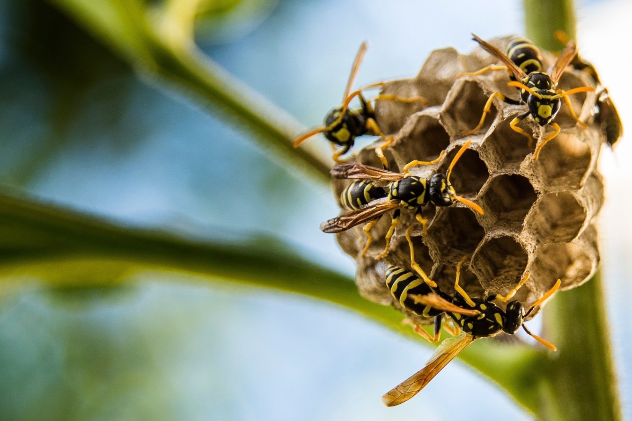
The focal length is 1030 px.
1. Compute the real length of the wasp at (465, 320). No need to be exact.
I'd say 2 cm.
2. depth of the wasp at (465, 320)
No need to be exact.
Roughly 10 cm from the viewpoint.
